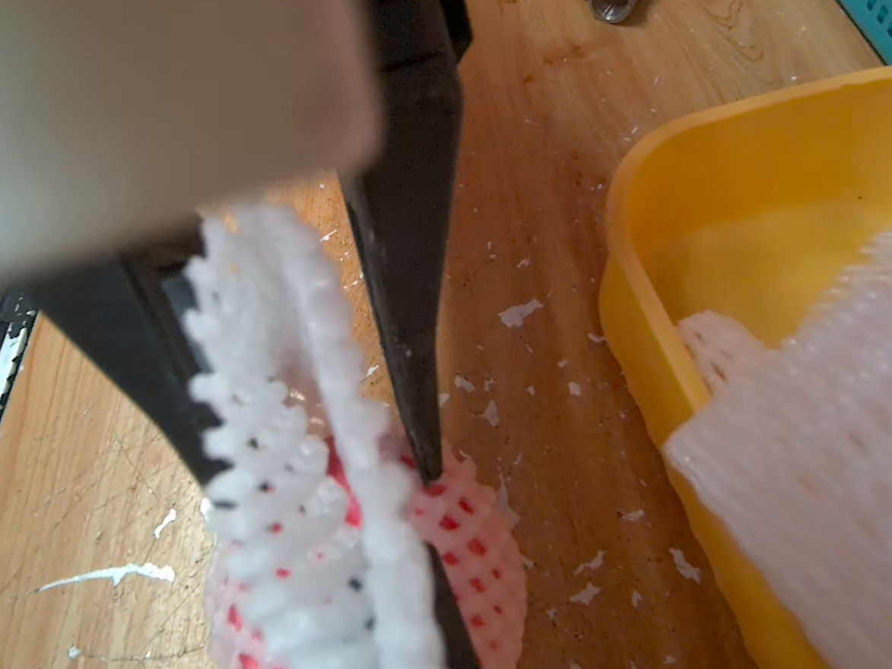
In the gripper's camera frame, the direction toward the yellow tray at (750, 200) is up.
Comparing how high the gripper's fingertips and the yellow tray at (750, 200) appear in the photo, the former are lower.
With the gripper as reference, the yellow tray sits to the right.
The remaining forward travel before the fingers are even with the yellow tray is 14.7 cm.
